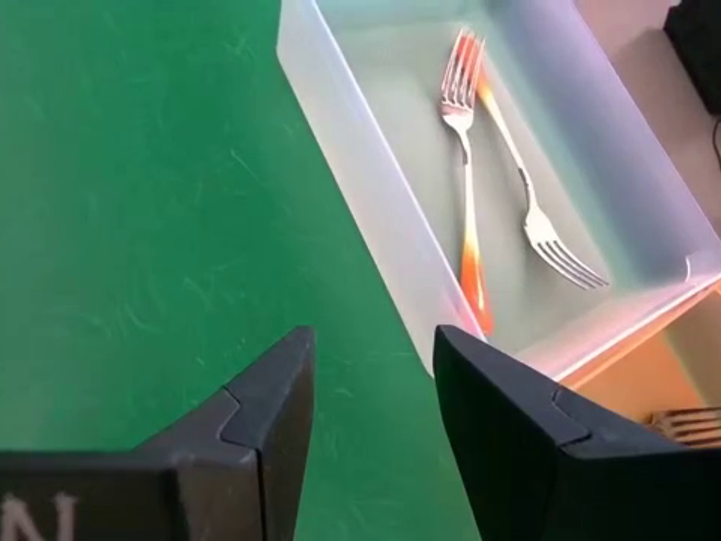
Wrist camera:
**If I nudge the pale-handled fork at x=457, y=102 horizontally to increase its separation from the gripper, does it move left or right?**
Right

**Which side edge of the frame is the tan bin at x=718, y=355 closest to: right or left?**
Right

